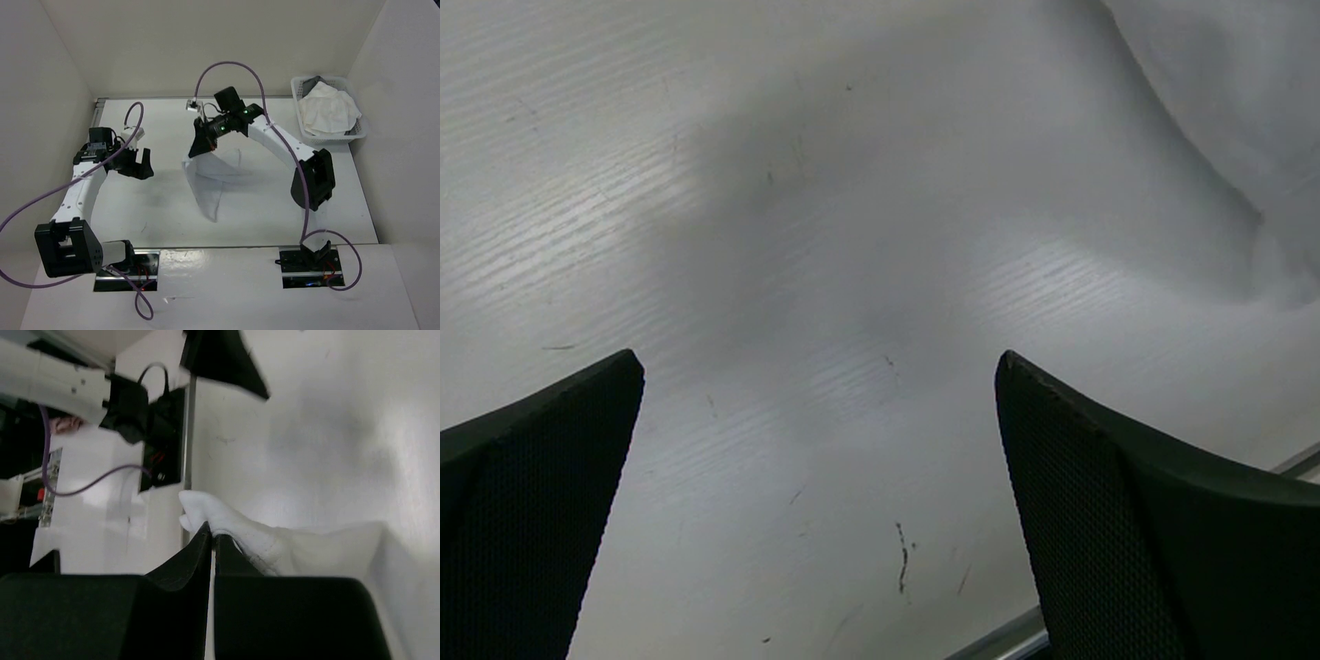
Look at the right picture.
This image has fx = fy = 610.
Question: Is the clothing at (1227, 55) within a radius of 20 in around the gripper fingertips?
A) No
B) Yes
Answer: B

